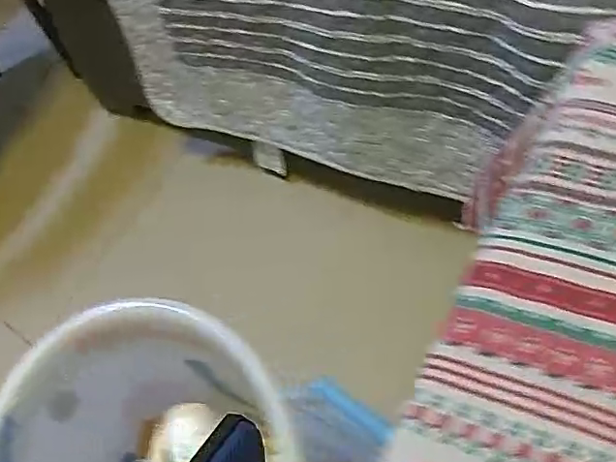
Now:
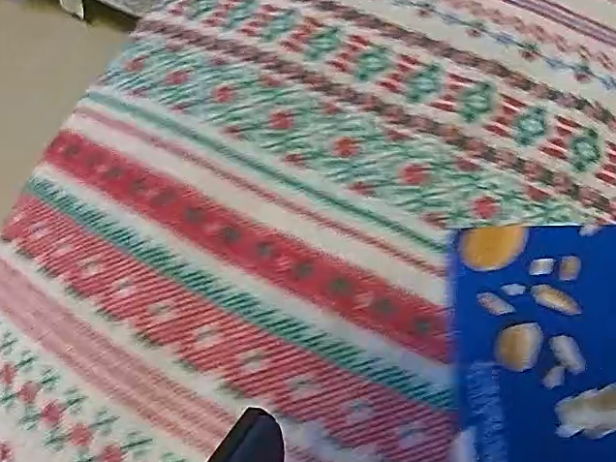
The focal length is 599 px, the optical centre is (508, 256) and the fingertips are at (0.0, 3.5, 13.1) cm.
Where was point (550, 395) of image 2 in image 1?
out of view
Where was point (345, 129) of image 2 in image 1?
out of view
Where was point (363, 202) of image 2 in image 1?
out of view
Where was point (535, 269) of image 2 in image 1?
out of view
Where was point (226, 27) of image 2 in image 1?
[605, 188]
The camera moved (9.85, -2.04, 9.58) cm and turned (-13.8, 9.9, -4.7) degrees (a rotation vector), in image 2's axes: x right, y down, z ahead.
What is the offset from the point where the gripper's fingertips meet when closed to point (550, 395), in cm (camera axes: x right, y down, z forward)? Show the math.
Same point in image 1: out of view, so can't triangulate
Estimated depth ≈ 12.8 cm
Right of the camera = (x - centre x) × depth / focal length = (550 - 508) × 12.8 / 599 = 0.9 cm
Down from the camera = (y - centre y) × depth / focal length = (395 - 256) × 12.8 / 599 = 3.0 cm
From the fingertips = (right, down, depth) - fingertips = (0.9, 3.0, 12.8) - (0.0, 3.5, 13.1) = (0.9, -0.5, -0.3) cm
Between the fingers? yes
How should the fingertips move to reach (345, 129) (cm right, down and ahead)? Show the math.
Same point in image 1: out of view, so can't triangulate
Estimated depth ≈ 16.8 cm
Right of the camera ≈ -4.8 cm
Down from the camera ≈ -3.7 cm
From the fingertips = (right, down, depth) - fingertips = (-4.8, -3.7, 16.8) - (0.0, 3.5, 13.1) = (-4.8, -7.2, 3.7) cm
Between the fingers? no
